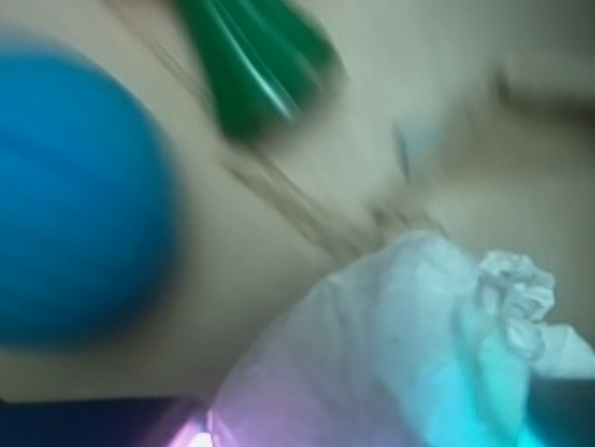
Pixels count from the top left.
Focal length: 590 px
Input: Tell me the distance from the viewpoint to pixel column 74, row 174. Give it in m. No need to be exact.
Output: roughly 0.07 metres
Input: Tell me the distance from the viewpoint to pixel column 227, row 263. Give it in m. No need to be exact.
Output: roughly 0.10 metres
Input: Tell me the distance from the viewpoint to pixel column 168, row 372. Give it in m. No need to be exact.
Output: roughly 0.10 metres
Input: Tell me the distance from the viewpoint to pixel column 578, row 301. Give it in m. No need to be exact.
Output: roughly 0.10 metres
Input: Tell me the distance from the viewpoint to pixel column 136, row 75. Give it in m. No need to be exact.
Output: roughly 0.10 metres
